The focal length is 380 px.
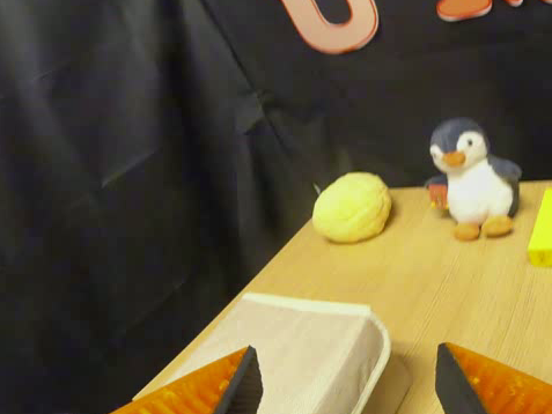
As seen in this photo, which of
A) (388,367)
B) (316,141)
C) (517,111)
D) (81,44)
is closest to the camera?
(388,367)

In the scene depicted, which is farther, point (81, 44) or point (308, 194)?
point (308, 194)

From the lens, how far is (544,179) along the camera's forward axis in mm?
684

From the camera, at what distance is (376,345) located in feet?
1.090

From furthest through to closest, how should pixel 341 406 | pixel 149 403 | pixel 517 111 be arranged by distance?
pixel 517 111
pixel 341 406
pixel 149 403

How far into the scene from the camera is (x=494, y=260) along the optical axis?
525 millimetres

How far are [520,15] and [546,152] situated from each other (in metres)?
0.337

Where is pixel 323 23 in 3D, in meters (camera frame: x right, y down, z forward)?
(0.102, -0.526, 0.843)

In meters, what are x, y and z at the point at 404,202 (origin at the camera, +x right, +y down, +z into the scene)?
(0.283, -0.010, 0.806)

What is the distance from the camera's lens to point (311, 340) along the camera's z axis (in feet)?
1.153

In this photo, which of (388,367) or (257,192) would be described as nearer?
(388,367)

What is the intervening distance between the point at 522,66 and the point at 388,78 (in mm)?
329

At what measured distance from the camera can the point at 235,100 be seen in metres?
1.177

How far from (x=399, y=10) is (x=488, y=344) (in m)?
0.746

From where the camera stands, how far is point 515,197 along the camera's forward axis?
1.877 feet

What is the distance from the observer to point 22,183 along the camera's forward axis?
809 mm

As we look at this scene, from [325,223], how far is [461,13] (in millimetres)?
571

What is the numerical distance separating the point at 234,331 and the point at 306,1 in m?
0.862

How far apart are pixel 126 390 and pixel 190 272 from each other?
0.465m

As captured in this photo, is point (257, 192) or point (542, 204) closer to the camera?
point (542, 204)

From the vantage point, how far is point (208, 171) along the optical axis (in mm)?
1207

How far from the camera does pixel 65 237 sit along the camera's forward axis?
2.885 feet

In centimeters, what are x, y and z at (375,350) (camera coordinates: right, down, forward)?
(9.0, 15.9, 32.9)
